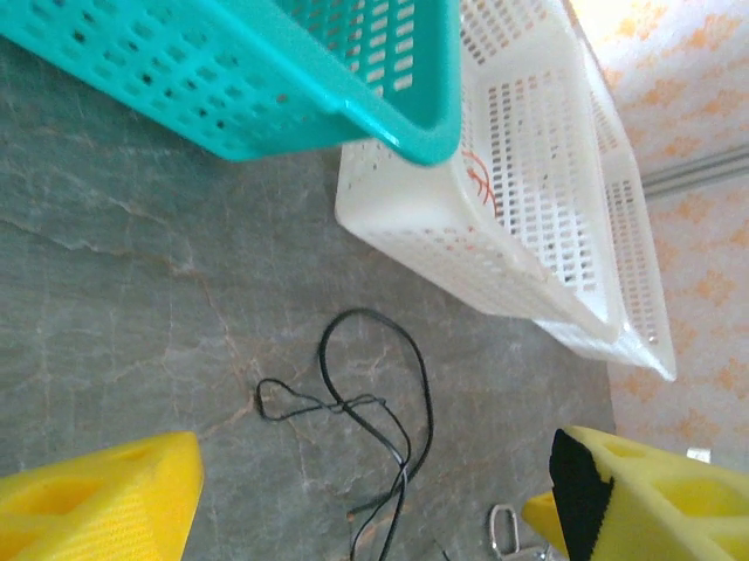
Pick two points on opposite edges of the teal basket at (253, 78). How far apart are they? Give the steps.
Real size: about 14.3 cm
Edges: (87, 82), (459, 82)
Apparent size = 459 - 87 = 372 px
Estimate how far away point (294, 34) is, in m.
0.116
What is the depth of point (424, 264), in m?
0.301
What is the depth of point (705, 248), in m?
0.738
